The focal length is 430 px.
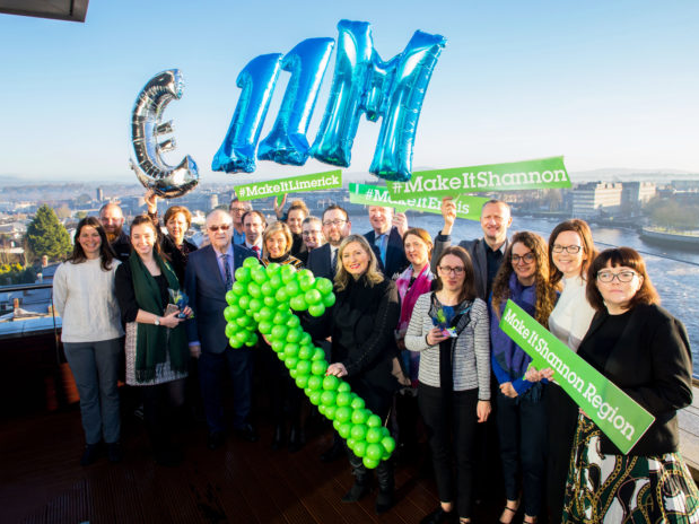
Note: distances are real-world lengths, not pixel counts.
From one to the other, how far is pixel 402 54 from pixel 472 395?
3.42 metres

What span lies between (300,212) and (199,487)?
100 inches

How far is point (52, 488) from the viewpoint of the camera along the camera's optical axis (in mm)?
2831

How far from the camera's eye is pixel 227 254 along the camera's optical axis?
10.7 feet

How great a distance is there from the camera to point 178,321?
2.97 meters

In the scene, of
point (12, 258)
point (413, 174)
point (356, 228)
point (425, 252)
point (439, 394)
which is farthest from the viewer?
point (356, 228)

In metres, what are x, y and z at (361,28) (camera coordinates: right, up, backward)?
(0.13, 2.44, -4.48)

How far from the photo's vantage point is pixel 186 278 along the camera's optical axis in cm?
321

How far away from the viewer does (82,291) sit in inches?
117

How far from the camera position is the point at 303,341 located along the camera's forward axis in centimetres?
255

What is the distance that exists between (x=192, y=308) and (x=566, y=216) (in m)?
27.4

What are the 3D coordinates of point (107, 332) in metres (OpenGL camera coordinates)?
(-1.71, -0.50, -3.01)

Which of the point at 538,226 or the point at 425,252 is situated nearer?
the point at 425,252

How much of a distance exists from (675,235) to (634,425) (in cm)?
3214

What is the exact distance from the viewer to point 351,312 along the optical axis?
2.57 metres

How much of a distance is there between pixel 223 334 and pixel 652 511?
2.67m

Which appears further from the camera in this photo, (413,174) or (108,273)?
(413,174)

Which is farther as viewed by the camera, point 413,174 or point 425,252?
point 413,174

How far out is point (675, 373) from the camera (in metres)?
1.54

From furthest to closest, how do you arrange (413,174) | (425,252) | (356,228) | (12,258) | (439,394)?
1. (356,228)
2. (12,258)
3. (413,174)
4. (425,252)
5. (439,394)

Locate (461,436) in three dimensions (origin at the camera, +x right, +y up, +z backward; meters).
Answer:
(0.59, -0.93, -2.28)

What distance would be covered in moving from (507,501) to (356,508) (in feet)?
2.86

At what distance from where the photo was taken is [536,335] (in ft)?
6.29
